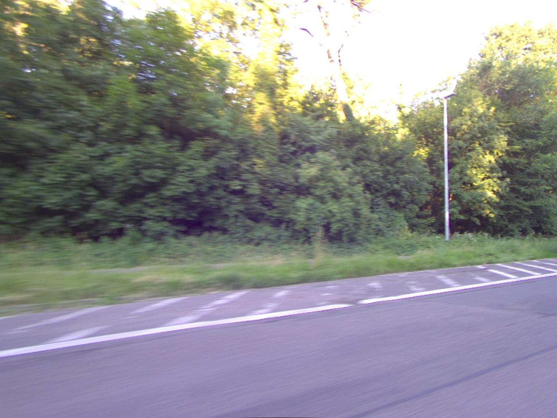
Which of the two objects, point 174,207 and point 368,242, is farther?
point 368,242

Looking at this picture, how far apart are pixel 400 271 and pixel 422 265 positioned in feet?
5.75

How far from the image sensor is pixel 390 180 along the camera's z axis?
779 inches

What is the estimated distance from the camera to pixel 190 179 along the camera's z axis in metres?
12.7

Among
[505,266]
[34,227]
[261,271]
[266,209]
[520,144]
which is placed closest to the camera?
[261,271]

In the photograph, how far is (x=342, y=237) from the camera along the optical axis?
1518 cm

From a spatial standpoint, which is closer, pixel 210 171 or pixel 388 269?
pixel 388 269

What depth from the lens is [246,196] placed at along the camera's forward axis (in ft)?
48.6

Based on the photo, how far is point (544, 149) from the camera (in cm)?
2529

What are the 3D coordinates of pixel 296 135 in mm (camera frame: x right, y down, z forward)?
(915, -3508, 17058)

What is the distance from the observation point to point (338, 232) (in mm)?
16611

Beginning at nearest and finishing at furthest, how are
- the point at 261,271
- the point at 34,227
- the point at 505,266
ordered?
the point at 261,271, the point at 34,227, the point at 505,266

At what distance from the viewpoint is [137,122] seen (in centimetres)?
1226

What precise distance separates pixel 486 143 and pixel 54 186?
81.9 ft

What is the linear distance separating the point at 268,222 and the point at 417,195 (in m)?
11.3

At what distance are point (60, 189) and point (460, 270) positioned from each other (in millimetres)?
12553

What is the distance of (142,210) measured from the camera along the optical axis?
12209 mm

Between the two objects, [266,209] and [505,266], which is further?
[266,209]

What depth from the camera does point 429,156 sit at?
2570cm

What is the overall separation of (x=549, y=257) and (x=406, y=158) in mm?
10720

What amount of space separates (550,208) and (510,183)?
3.86 m

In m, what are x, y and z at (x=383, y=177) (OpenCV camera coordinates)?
(6.35, -1.82, 20.57)

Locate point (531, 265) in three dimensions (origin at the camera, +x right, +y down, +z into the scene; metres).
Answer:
(8.76, 1.88, 11.72)
